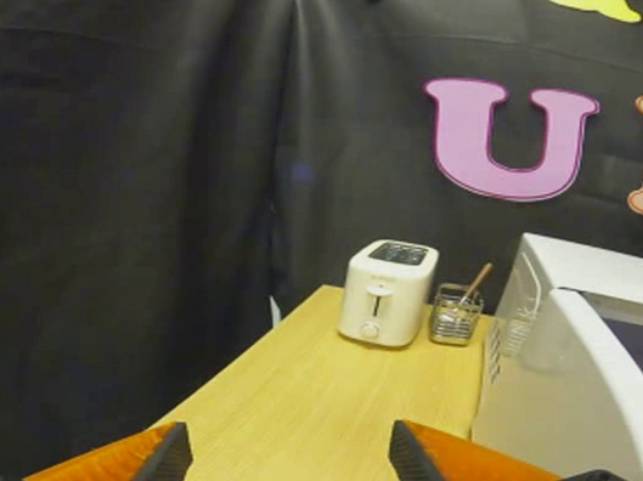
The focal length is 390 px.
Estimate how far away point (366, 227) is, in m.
0.739
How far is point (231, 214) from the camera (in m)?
0.708
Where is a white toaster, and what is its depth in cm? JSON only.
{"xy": [393, 266], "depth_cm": 53.3}
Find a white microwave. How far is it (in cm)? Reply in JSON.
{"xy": [609, 315], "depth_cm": 24.9}
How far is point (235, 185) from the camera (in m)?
0.690
